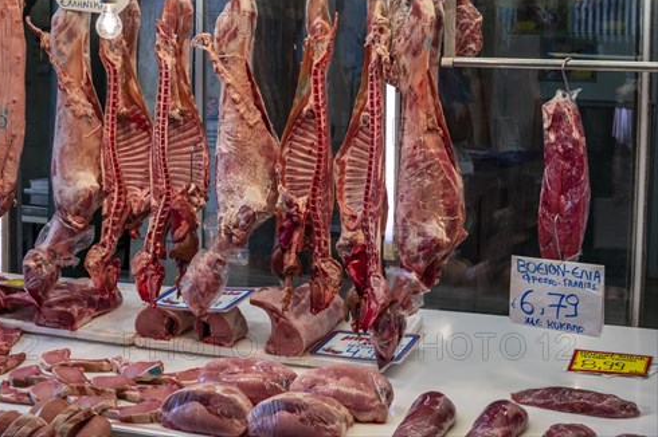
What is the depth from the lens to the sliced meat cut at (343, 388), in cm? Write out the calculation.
Edge pixels: (297, 376), (387, 419)
Real span parallel to the image plane ≈ 35.4 cm
Apparent span = √((387 - 297)² + (419 - 376)²) = 100 px
Focal length ≈ 1130 px
Distance = focal length · real span / apparent span = 1130 · 35.4 / 100 = 400.0 cm
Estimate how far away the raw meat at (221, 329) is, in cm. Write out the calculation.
Edge pixels: (193, 328), (248, 328)
Real span parallel to the image plane ≈ 22.8 cm
Apparent span = 248 - 193 = 55 px
Distance = focal length · real span / apparent span = 1130 · 22.8 / 55 = 468.4 cm
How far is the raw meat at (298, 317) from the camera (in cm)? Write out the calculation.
Edge pixels: (249, 302), (344, 302)
Real span parallel to the image plane ≈ 38.3 cm
Apparent span = 344 - 249 = 95 px
Distance = focal length · real span / apparent span = 1130 · 38.3 / 95 = 455.6 cm
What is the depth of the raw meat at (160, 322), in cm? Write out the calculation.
Edge pixels: (134, 319), (192, 328)
Real span parallel to the image plane ≈ 24.7 cm
Apparent span = √((192 - 134)² + (328 - 319)²) = 59 px
Distance = focal length · real span / apparent span = 1130 · 24.7 / 59 = 473.1 cm
